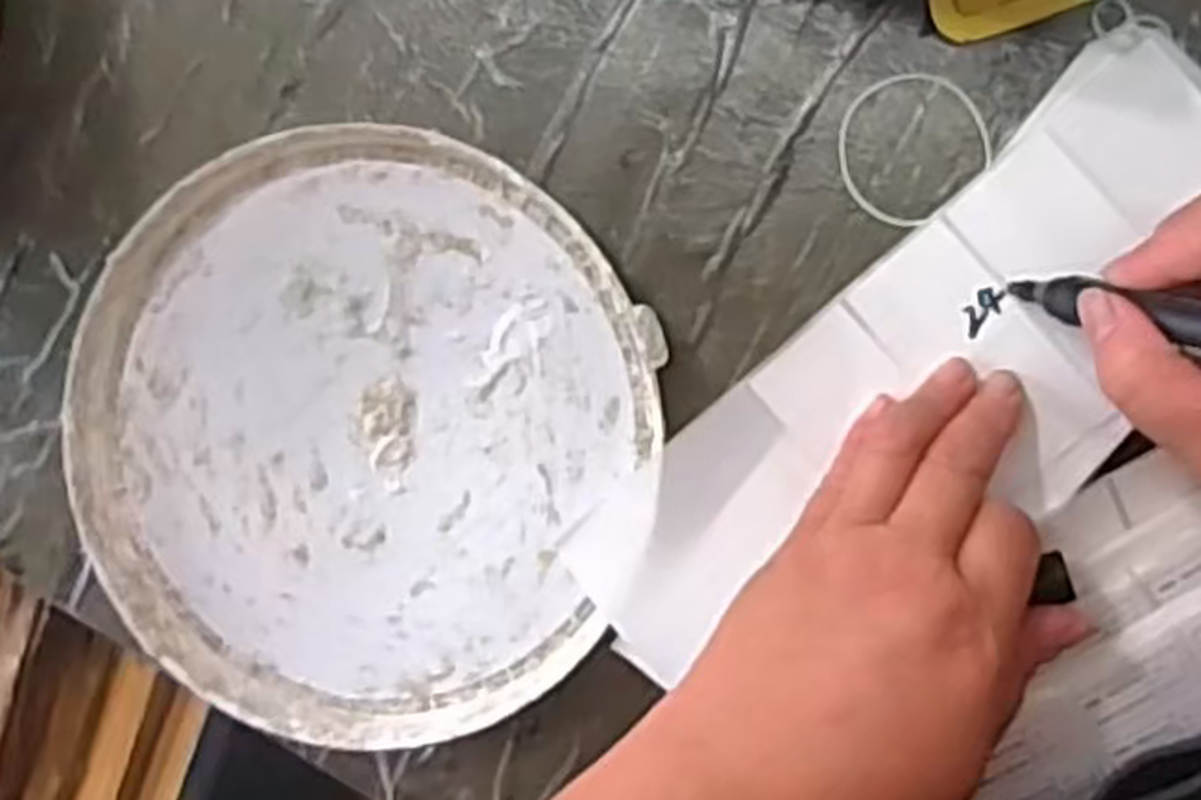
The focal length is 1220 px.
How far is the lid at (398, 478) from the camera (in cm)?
43.5
